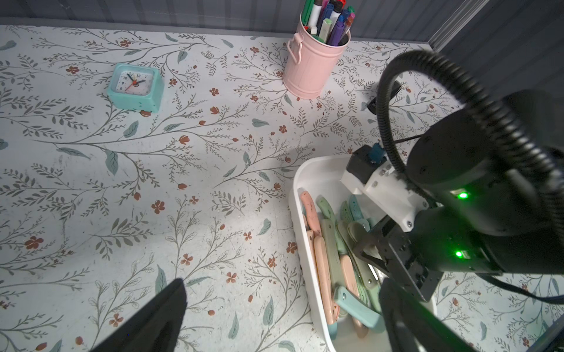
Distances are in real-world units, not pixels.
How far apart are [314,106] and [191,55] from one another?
0.261 meters

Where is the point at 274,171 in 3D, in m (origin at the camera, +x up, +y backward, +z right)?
(0.008, -0.339, -0.012)

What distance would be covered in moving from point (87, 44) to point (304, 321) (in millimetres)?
539

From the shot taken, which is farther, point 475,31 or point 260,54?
point 475,31

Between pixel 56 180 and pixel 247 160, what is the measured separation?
248mm

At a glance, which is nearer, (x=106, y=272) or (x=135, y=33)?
(x=106, y=272)

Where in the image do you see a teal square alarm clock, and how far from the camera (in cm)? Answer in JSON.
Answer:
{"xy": [135, 86], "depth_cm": 29.8}

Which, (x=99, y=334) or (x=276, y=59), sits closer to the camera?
(x=99, y=334)

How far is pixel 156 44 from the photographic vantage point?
1.215 feet

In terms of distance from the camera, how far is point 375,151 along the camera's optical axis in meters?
0.221

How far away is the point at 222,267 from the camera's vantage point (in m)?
0.267

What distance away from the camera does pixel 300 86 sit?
39.2cm

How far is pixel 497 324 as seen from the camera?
339 mm

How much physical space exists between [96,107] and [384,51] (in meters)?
0.674

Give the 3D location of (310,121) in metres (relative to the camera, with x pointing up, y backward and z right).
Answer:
(0.104, -0.400, 0.059)

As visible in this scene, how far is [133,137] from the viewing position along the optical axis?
0.299 metres

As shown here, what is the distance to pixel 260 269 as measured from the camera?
0.911 feet

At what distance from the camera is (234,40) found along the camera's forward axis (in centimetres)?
42.7
